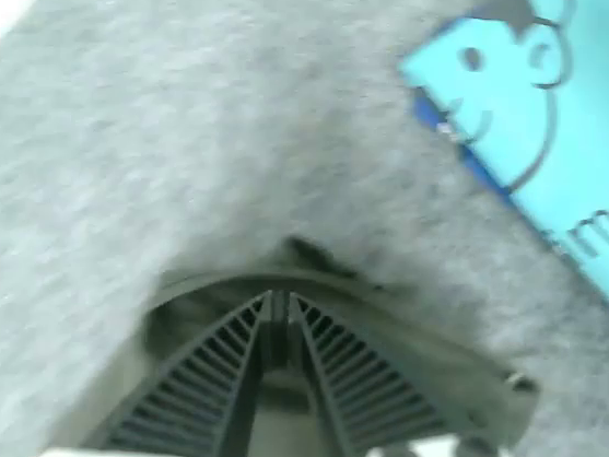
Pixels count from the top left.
how far past the spot at pixel x=374, y=416 is the spot at pixel x=417, y=8, depth-wise
a. 3 centimeters
b. 16 centimeters
c. 9 centimeters
d. 5 centimeters

b. 16 centimeters

Of the two, the spot at pixel x=602, y=122 and the spot at pixel x=19, y=393, which is closest to the camera?
a. the spot at pixel x=602, y=122
b. the spot at pixel x=19, y=393

a. the spot at pixel x=602, y=122

Can you measure the spot at pixel x=22, y=257 to the spot at pixel x=114, y=279?
a. 5 centimeters
b. 10 centimeters

a. 5 centimeters

